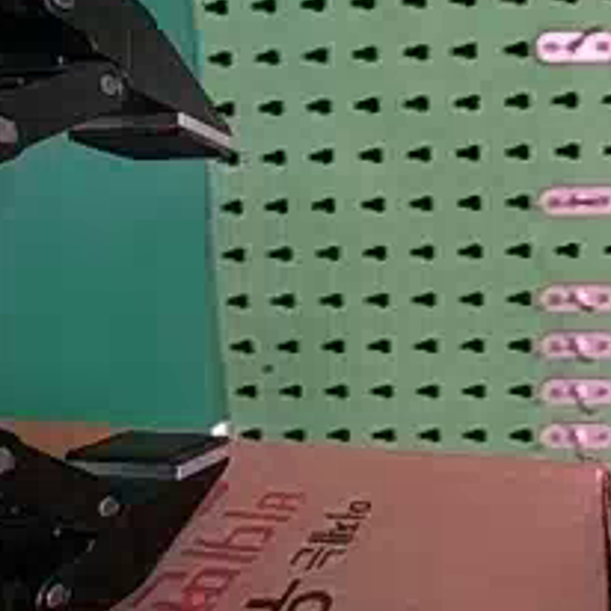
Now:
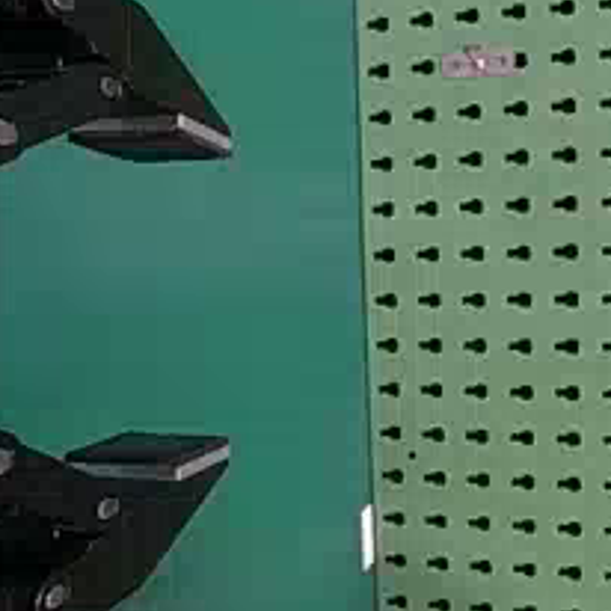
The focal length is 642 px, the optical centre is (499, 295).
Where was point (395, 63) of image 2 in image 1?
out of view
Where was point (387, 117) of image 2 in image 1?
[223, 6]
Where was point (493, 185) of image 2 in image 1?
[342, 83]
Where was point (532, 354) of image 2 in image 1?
[387, 261]
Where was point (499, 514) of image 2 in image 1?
[356, 426]
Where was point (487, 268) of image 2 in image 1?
[338, 171]
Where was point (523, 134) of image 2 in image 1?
[371, 30]
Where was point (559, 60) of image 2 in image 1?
out of view
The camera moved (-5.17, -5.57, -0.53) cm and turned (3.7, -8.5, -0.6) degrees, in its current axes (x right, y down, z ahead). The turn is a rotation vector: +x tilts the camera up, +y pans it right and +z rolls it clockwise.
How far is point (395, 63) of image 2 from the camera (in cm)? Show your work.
Same point in image 1: out of view, so can't triangulate
Depth by eye ≈ 68.8 cm
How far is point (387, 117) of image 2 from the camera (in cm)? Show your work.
Same point in image 1: (223, 6)
Lens distortion: small
With the camera's turn undone = (223, 6) rotated by (-3.7, 8.5, 0.6) degrees = (338, 65)
Disparity in y = 65 - 117 = -52 px
Pixels from centre = 65 - 295 = -230 px
Depth = (focal length × move down - pixels from centre × move ahead) / disparity = (642 × (-5.57) - (-230) × (-0.53)) / (-52) = (-3575.94 - 121.9) / (-52) = -3697.84 / (-52) = 71.1 cm
